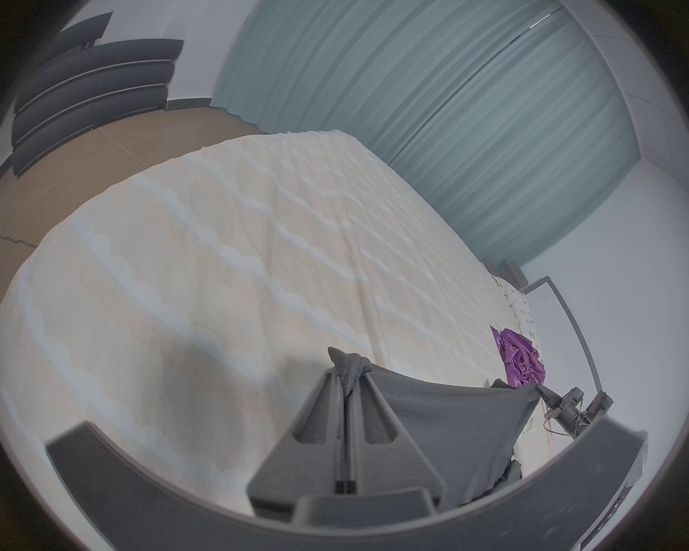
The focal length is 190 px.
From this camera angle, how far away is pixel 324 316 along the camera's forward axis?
7.35 inches

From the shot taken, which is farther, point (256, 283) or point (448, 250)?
point (448, 250)

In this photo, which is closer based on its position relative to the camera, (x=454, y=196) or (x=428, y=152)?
(x=428, y=152)

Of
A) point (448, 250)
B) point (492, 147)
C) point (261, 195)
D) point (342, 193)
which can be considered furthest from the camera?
point (492, 147)

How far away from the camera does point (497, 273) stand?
1496 millimetres

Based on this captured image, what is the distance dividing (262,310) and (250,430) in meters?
0.093

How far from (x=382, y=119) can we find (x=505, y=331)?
1477 mm

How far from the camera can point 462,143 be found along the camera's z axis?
1.046m

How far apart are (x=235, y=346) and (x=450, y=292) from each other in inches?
18.48

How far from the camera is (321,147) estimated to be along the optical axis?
47.6 centimetres

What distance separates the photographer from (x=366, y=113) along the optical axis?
42.56 inches

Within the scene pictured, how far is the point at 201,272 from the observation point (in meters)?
0.132

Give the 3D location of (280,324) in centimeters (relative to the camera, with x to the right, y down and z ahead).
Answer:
(-5.5, 4.3, 15.4)

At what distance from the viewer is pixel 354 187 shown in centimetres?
43.2

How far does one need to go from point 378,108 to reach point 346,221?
4.445 ft

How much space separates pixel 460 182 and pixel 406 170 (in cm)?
45.5

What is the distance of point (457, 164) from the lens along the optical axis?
3.783 ft

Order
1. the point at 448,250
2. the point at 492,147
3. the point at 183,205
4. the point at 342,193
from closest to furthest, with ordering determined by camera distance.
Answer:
the point at 183,205 → the point at 342,193 → the point at 448,250 → the point at 492,147

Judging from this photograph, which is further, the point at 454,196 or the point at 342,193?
the point at 454,196

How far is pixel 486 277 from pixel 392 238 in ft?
3.573

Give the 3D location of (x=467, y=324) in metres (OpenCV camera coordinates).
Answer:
(0.311, 0.124, 0.408)

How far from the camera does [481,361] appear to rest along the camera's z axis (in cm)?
35.9

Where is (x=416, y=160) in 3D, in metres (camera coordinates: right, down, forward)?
(0.548, -0.866, 1.220)
